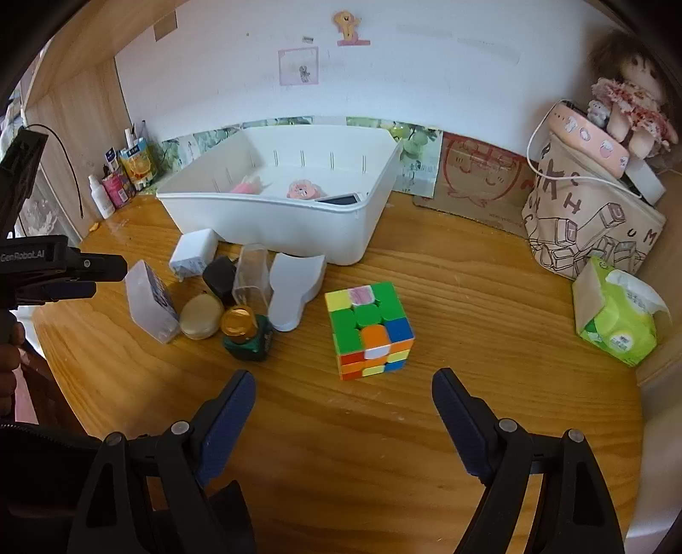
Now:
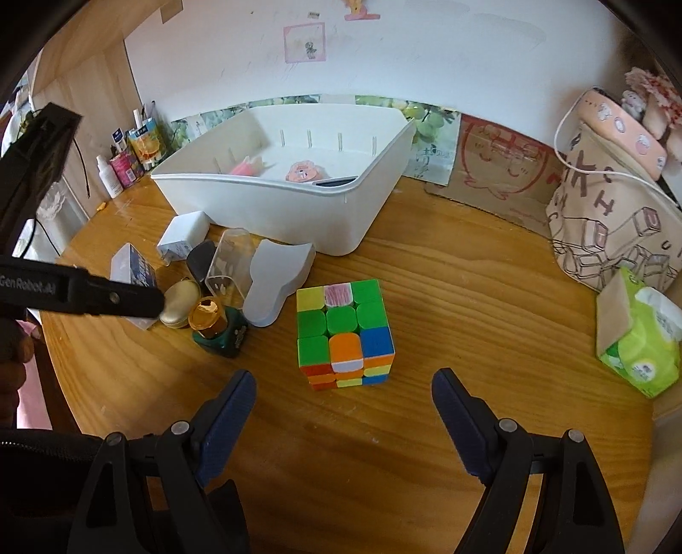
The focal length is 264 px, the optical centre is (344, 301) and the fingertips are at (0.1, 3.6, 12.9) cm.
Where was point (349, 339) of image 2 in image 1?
[377, 329]
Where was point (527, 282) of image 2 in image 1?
[510, 277]
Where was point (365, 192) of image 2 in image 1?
[371, 208]
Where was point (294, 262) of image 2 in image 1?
[311, 273]
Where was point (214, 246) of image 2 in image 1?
[230, 261]
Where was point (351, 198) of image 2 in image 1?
[361, 214]
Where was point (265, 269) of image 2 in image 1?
[286, 280]
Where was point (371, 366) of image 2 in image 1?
[395, 351]
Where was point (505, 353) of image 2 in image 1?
[498, 337]
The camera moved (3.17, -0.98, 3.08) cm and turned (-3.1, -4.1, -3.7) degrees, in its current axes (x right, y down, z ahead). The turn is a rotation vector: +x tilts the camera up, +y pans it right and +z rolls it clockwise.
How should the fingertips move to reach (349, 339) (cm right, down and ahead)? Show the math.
In image 1: (377, 329)
Lens distortion: small
Corrected for the turn = (377, 329) rotated by (3.1, 4.1, 3.7) degrees = (395, 318)
Parallax in x = 395 − 349 = 46 px
Pixels from centre = 395 − 344 = 51 px
Depth = (focal length × move right − pixels from centre × move ahead) ÷ parallax = (264 × 3.17 − 51 × 3.08) ÷ 46 = (836.88 − 157.08) ÷ 46 = 679.8 ÷ 46 = 14.8 cm
Right of the camera = (x − centre x) × depth ÷ focal length = (349 − 344) × 14.8 ÷ 264 = 0.3 cm
Down from the camera = (y − centre y) × depth ÷ focal length = (339 − 301) × 14.8 ÷ 264 = 2.1 cm
From the fingertips = (right, down, depth) − fingertips = (0.3, 2.1, 14.8) − (0.1, 3.6, 12.9) = (0.2, -1.5, 1.9) cm
Is that point where the fingertips would close? no
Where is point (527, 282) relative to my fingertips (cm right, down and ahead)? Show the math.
In image 1: (510, 277)
Lens distortion: too large to triangulate
Estimated depth ≈ 23.1 cm
Right of the camera ≈ 19.3 cm
Down from the camera ≈ -2.0 cm
From the fingertips = (right, down, depth) − fingertips = (19.3, -2.0, 23.1) − (0.1, 3.6, 12.9) = (19.2, -5.6, 10.2) cm
Is that point where the fingertips would close? no
